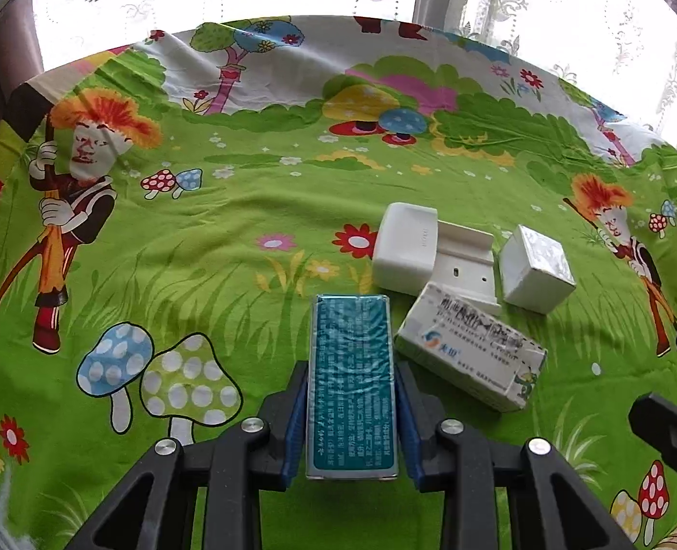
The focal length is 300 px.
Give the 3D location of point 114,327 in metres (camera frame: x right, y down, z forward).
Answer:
(-0.136, 0.029, 0.140)

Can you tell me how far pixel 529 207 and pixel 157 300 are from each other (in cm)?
32.0

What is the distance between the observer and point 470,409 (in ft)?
0.424

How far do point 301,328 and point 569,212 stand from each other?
30.8 cm

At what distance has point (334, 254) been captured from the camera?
0.624 ft

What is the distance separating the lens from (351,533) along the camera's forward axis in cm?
9.2

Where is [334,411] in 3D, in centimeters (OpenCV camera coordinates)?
(-0.2, 4.6, 9.2)

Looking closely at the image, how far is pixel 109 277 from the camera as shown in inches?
6.61

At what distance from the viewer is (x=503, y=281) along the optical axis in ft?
0.573

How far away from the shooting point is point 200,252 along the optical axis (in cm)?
18.5

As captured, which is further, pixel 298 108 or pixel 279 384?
pixel 298 108

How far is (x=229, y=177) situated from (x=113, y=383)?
193 millimetres

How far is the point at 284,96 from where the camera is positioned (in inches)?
12.19

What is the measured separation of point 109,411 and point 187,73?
1.251 feet

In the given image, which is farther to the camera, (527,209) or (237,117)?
(237,117)

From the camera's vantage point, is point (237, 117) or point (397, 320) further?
point (237, 117)

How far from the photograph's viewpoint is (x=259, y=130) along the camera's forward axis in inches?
11.41

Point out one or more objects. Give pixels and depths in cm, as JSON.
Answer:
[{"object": "teal box", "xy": [351, 383], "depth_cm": 9.7}, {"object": "white rounded case", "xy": [406, 248], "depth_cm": 16.4}, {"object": "cartoon-print cloth", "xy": [211, 257], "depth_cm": 18.2}, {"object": "long white carton", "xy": [471, 349], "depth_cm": 12.3}, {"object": "white open tray", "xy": [462, 267], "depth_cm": 18.6}, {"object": "small silver-topped cube", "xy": [536, 272], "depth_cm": 14.3}]
